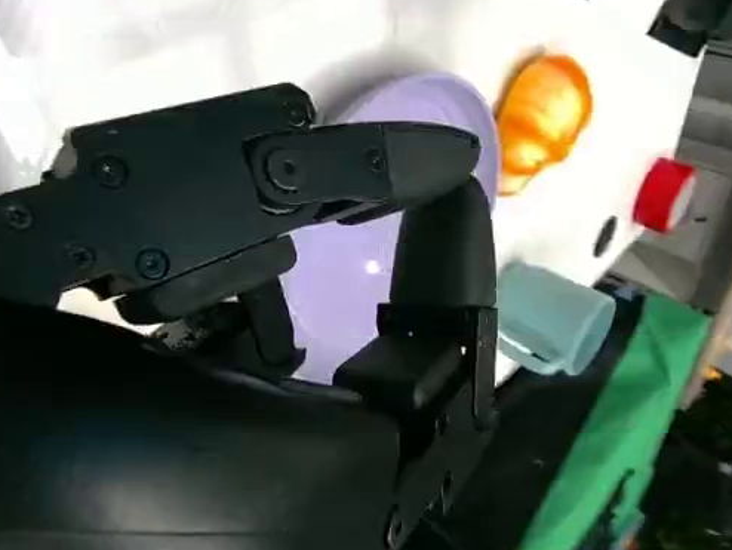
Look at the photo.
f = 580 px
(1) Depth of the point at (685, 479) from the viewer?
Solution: Measured from the camera, the point at (685, 479) is 207.6 centimeters away.
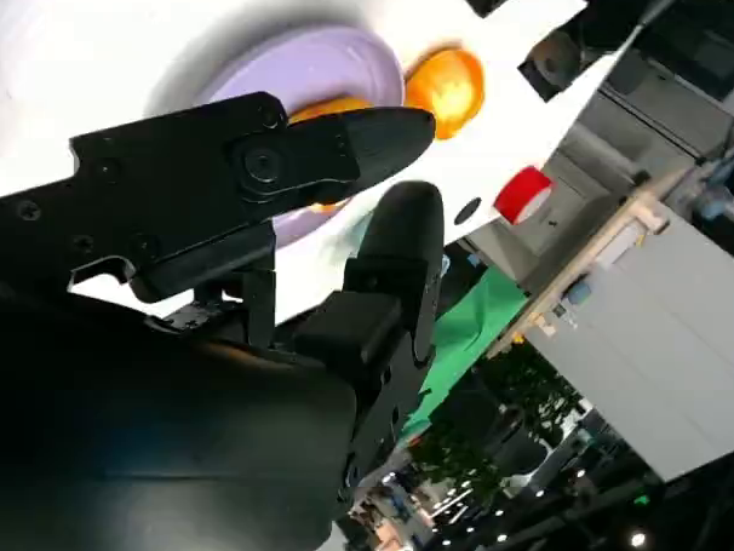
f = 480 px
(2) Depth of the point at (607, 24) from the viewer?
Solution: Measured from the camera, the point at (607, 24) is 19.8 centimeters away.
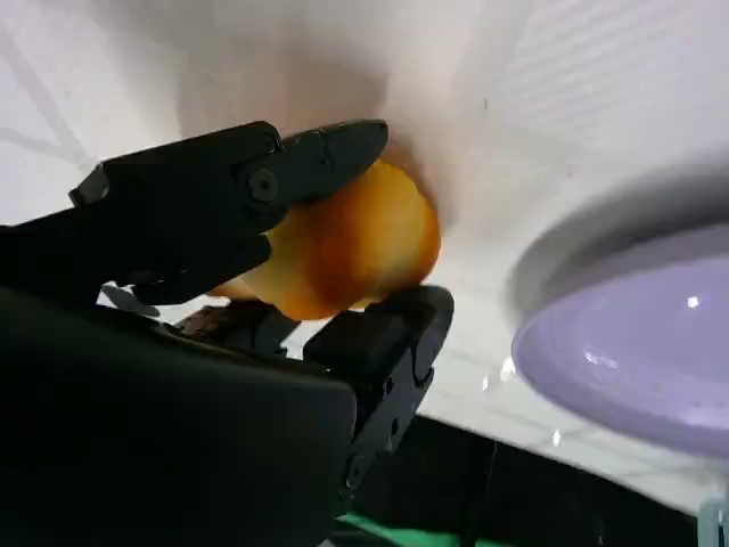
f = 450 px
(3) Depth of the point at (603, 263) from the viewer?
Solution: Measured from the camera, the point at (603, 263) is 15.0 centimeters away.
